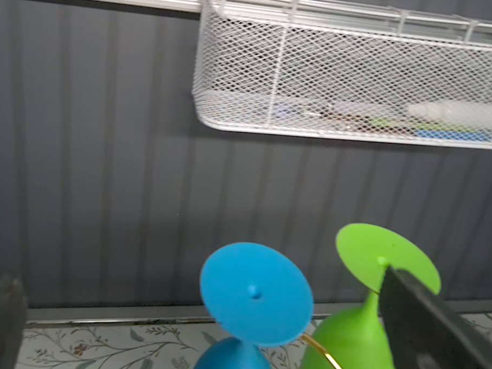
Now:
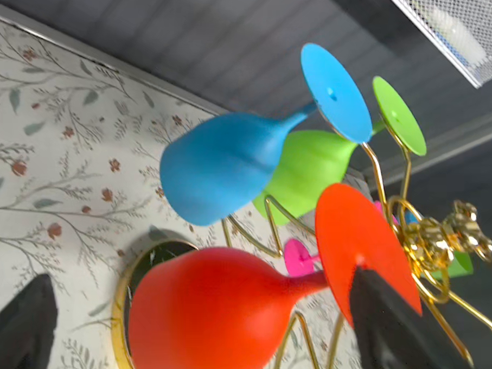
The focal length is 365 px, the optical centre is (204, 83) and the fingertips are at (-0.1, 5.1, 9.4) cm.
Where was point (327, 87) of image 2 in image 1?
[248, 285]
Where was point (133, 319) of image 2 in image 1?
out of view
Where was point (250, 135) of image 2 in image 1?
out of view
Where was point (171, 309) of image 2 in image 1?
out of view
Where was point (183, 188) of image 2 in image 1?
out of view
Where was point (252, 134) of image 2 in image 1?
out of view
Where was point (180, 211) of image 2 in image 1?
out of view
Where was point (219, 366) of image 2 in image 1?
out of view
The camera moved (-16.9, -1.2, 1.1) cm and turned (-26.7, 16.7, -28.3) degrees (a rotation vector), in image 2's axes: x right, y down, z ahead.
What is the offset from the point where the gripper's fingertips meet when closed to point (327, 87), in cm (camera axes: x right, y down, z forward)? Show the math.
Match in image 1: (248, 285)
Lens distortion: small
Corrected for the turn = (248, 285) rotated by (26.7, -16.7, 28.3) degrees = (91, 78)
Parallax in x = 91 - 327 = -236 px
Pixels from centre = 91 - 204 = -113 px
Depth = (focal length * move right - pixels from centre * move ahead) / parallax = (365 * (-16.9) - (-113) * 1.1) / (-236) = (-6168.5 - (-124.3)) / (-236) = -6044.2 / (-236) = 25.6 cm
Right of the camera = (x - centre x) * depth / focal length = (327 - 204) * 25.6 / 365 = 8.6 cm
Down from the camera = (y - centre y) * depth / focal length = (87 - 83) * 25.6 / 365 = 0.3 cm
From the fingertips = (right, down, depth) - fingertips = (8.6, 0.3, 25.6) - (-0.1, 5.1, 9.4) = (8.7, -4.8, 16.2) cm
Between the fingers? no
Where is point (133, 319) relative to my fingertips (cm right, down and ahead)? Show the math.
Match in image 1: out of view, so can't triangulate
Depth ~ 23.9 cm
Right of the camera ~ -4.6 cm
Down from the camera ~ 14.5 cm
From the fingertips = (right, down, depth) - fingertips = (-4.6, 14.5, 23.9) - (-0.1, 5.1, 9.4) = (-4.5, 9.4, 14.5) cm
Between the fingers? no
